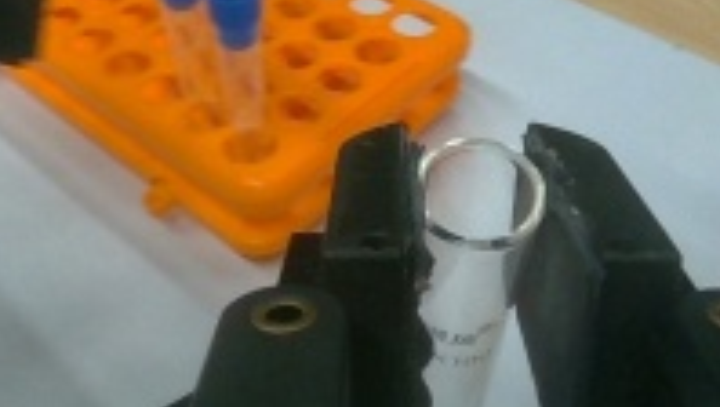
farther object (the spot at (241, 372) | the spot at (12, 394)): The spot at (12, 394).
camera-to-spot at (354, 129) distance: 281 mm.
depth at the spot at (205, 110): 284 mm.
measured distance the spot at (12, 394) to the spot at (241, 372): 232 mm.
